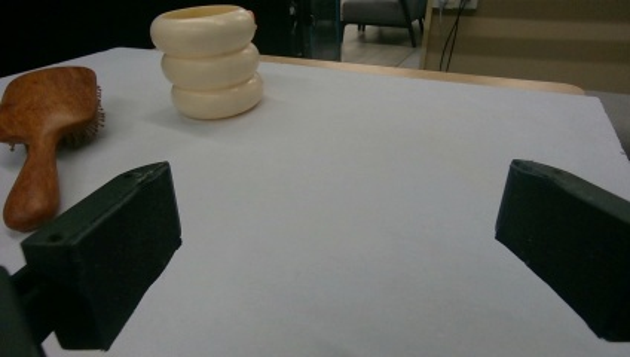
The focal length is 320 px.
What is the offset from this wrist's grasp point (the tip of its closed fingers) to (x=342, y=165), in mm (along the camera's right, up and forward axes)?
(14, 17, 149)

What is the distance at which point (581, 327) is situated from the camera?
0.143 meters

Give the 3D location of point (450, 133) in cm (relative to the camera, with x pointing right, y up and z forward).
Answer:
(12.4, 4.1, 29.4)

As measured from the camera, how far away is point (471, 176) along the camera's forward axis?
0.237 m

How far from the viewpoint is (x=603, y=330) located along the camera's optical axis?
64mm

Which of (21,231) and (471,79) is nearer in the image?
(21,231)

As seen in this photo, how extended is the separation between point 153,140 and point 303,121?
149 millimetres

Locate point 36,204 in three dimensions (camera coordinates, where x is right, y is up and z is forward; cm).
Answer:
(-18.6, -1.8, 21.5)

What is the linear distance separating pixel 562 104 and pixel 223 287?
36.2cm

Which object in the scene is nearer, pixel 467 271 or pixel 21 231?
pixel 467 271

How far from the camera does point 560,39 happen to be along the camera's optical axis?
3.953ft

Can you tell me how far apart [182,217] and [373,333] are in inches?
5.74

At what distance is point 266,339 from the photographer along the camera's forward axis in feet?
0.484

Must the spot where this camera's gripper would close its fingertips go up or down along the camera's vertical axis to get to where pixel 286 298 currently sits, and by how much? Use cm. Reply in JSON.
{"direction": "down", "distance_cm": 5.5}

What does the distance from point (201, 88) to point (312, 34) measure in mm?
1463

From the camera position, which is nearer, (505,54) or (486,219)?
(486,219)

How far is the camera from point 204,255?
0.192 metres

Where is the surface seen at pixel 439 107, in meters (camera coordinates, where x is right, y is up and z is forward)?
(0.131, 0.074, 0.339)

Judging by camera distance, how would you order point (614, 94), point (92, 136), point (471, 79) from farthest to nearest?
point (614, 94)
point (471, 79)
point (92, 136)

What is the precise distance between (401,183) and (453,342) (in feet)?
0.387

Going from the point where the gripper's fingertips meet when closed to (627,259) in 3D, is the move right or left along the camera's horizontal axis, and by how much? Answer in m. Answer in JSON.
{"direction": "right", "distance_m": 0.049}

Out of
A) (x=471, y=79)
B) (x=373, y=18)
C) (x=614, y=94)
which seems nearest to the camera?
(x=471, y=79)

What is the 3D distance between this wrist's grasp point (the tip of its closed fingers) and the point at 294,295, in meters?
0.078

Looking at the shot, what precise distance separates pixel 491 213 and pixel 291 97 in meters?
0.259

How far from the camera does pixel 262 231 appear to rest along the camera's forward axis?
206mm

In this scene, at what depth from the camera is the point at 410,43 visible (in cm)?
330.1

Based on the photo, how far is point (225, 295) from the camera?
0.553 feet
